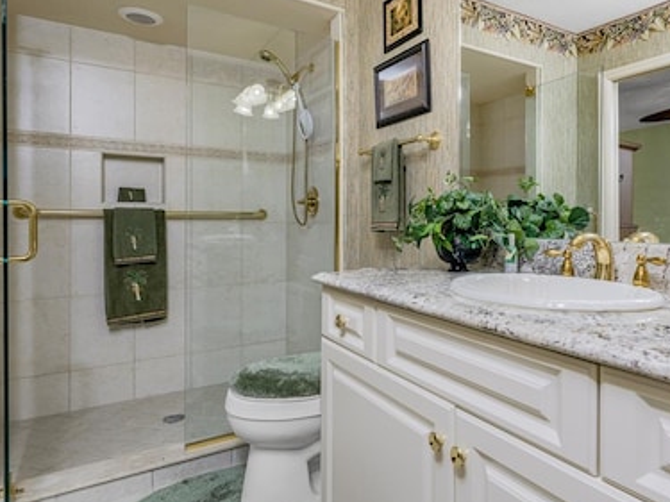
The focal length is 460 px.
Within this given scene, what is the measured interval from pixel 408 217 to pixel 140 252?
61.3 inches

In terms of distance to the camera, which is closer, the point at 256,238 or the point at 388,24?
the point at 388,24

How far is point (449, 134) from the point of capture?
1.59m

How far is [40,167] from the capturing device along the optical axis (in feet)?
8.40

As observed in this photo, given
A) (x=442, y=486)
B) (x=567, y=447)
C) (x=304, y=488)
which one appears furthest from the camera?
(x=304, y=488)

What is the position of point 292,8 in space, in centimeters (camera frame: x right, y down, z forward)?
(-18, -111, 208)

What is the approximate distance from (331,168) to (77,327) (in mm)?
1591

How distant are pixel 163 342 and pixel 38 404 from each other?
0.60 meters

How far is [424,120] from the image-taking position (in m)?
1.70

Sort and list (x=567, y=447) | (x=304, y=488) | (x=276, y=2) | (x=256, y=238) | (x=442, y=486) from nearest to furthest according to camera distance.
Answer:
(x=567, y=447), (x=442, y=486), (x=304, y=488), (x=276, y=2), (x=256, y=238)

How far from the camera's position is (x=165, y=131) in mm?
2767

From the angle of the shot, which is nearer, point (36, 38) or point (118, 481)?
point (118, 481)

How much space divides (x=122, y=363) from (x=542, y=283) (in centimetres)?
239

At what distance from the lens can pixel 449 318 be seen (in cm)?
81

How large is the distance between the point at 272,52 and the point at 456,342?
197cm

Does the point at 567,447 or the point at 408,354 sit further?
the point at 408,354

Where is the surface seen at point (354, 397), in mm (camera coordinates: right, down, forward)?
(62, 366, 1187)

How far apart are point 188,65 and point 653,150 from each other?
208 cm

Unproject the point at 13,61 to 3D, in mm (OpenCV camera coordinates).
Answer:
(-1532, -937, 2476)

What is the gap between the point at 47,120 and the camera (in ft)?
8.38

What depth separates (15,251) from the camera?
8.16 ft

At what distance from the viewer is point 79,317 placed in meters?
2.68

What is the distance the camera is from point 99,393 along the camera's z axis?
8.88ft
